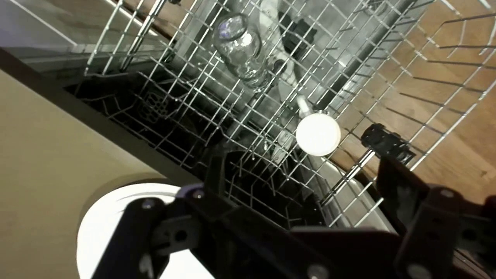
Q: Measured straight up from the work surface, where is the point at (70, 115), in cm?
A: 0.0 cm.
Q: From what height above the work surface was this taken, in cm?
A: 28.8 cm.
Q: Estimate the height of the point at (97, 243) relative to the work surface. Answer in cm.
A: 2.6 cm.
